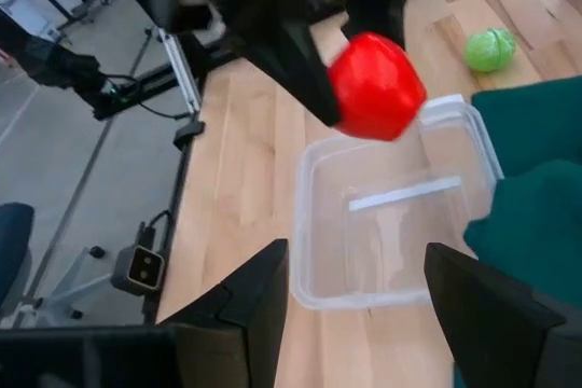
Between the red tomato near x=379, y=91 and the teal-green cloth near x=573, y=127, the nearer to the camera turns out to be the red tomato.
The width of the red tomato near x=379, y=91 is 5.3 cm.
The teal-green cloth near x=573, y=127 lies at a distance from the red tomato near x=379, y=91 of about 24.3 cm.
